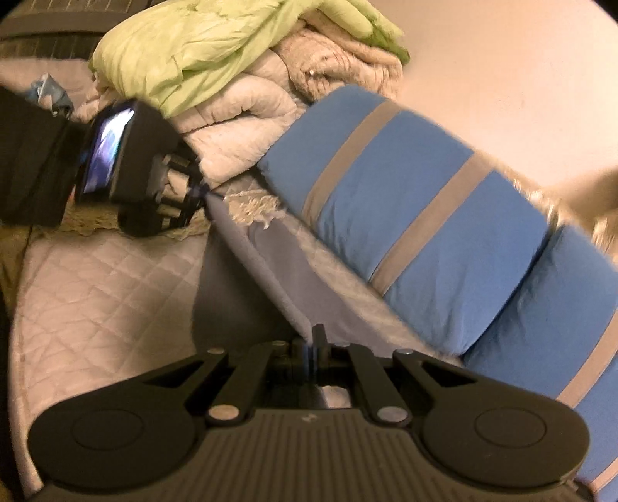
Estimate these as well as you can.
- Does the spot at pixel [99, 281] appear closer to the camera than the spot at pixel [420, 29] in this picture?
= yes
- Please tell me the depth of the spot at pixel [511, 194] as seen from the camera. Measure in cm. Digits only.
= 40.1
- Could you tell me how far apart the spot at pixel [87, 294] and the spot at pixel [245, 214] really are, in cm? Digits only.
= 35.8
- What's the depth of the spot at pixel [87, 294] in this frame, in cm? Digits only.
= 27.0
